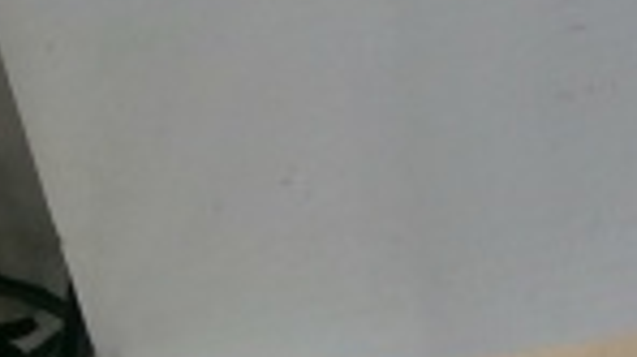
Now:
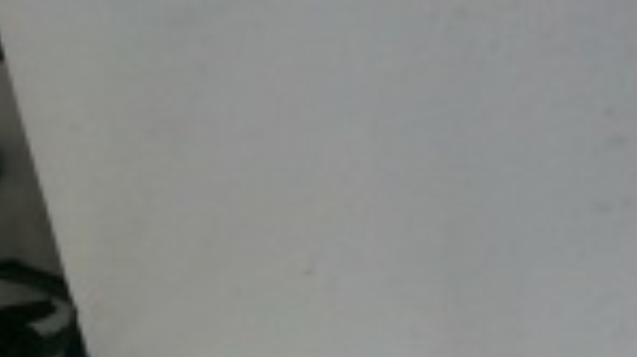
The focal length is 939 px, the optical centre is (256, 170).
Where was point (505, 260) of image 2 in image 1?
[477, 156]
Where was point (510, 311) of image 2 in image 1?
[485, 210]
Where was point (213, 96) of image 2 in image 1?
[182, 6]
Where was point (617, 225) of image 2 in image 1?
[582, 113]
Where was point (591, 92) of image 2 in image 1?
out of view
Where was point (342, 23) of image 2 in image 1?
out of view
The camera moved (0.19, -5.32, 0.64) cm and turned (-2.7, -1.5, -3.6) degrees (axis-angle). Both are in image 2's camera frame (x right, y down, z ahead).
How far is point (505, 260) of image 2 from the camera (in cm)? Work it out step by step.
In image 1: (477, 156)
Lens distortion: small
Corrected for the turn = (477, 156) rotated by (2.7, 1.5, 3.6) degrees = (505, 126)
Shift in y = 126 - 260 = -134 px
Pixels from centre = 126 - 170 = -44 px
Depth = (focal length × move down - pixels from centre × move ahead) / shift = (939 × (-5.32) - (-44) × 0.64) / (-134) = (-4995.48 - (-28.16)) / (-134) = -4967.32 / (-134) = 37.1 cm
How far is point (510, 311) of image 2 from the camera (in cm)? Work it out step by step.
In image 1: (485, 210)
Lens distortion: small
Corrected for the turn = (485, 210) rotated by (2.7, 1.5, 3.6) degrees = (509, 181)
Shift in y = 181 - 311 = -130 px
Pixels from centre = 181 - 170 = 11 px
Depth = (focal length × move down - pixels from centre × move ahead) / shift = (939 × (-5.32) - 11 × 0.64) / (-130) = (-4995.48 - 7.04) / (-130) = -5002.52 / (-130) = 38.5 cm
